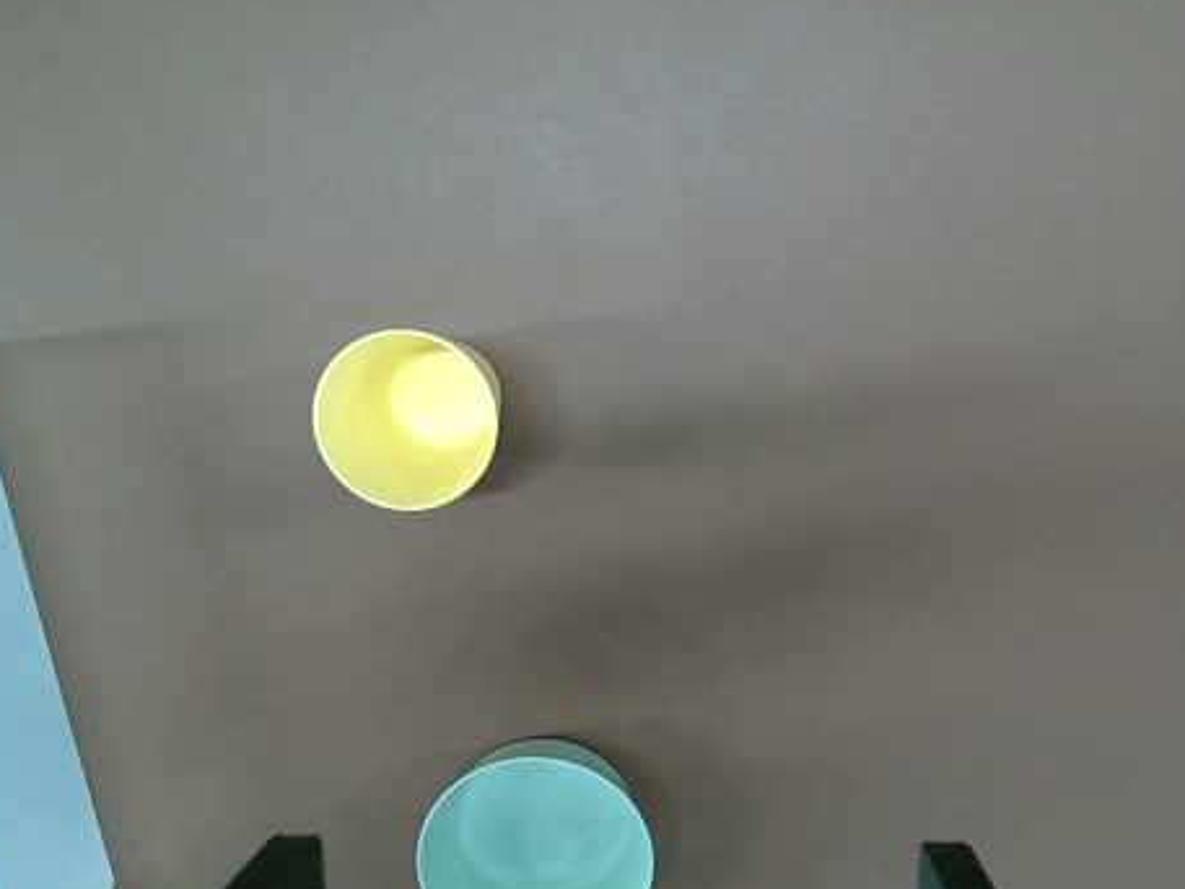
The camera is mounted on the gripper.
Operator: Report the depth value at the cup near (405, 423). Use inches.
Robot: 18.8 inches.
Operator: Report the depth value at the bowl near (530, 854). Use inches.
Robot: 21.3 inches.
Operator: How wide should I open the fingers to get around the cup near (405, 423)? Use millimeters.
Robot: 84 millimeters.
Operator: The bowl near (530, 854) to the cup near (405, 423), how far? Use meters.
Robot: 0.242 meters.
